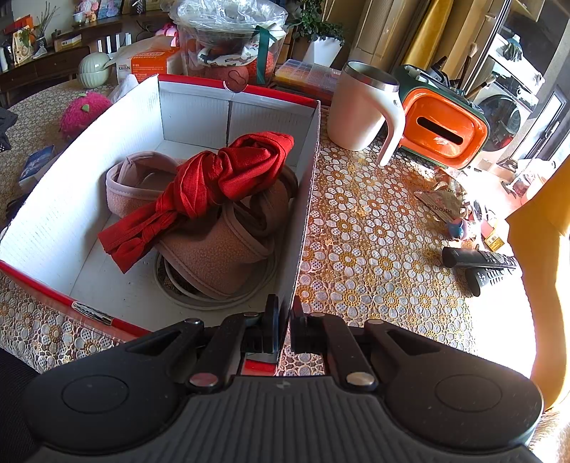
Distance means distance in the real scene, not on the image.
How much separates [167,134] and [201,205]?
20.6 cm

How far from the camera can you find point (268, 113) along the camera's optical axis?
0.962 feet

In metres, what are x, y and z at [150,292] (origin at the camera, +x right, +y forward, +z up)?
(-0.125, 0.228, -0.052)

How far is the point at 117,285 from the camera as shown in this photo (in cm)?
22.4

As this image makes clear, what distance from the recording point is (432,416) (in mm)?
39

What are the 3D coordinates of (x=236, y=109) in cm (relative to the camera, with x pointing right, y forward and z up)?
(-5.7, 29.5, 15.6)

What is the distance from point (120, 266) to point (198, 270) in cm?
7.6

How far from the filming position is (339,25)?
4.154 feet

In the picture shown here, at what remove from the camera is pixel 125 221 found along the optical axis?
204 millimetres

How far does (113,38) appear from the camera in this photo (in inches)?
46.30

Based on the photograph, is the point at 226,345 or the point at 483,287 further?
the point at 483,287

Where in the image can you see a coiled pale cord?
(212, 303)

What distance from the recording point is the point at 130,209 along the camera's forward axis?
224 millimetres

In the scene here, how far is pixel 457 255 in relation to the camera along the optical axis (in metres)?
0.302

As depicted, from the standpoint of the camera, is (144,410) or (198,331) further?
(198,331)

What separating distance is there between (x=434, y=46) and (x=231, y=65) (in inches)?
54.18

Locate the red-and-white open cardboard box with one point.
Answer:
(306, 199)

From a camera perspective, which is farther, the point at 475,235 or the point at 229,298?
the point at 475,235

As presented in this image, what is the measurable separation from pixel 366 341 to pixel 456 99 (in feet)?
1.491
